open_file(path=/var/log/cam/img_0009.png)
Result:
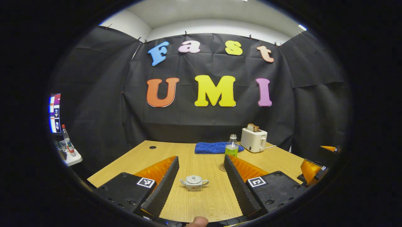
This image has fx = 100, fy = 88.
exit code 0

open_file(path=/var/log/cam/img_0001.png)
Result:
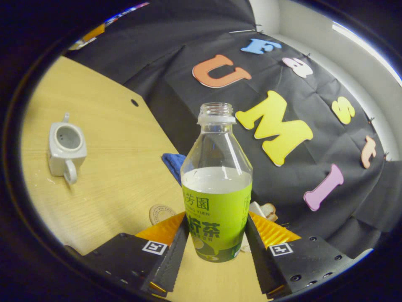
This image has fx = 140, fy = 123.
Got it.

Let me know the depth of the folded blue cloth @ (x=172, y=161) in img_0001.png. 49.0 cm
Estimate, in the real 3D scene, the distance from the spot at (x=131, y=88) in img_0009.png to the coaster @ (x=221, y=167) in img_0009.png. 103.1 cm
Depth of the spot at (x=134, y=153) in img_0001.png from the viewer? 39.0 cm
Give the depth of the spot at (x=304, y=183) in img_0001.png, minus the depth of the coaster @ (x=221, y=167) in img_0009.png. 8.0 cm
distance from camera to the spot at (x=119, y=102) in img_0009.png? 72.1 cm
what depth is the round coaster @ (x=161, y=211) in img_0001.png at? 28.9 cm
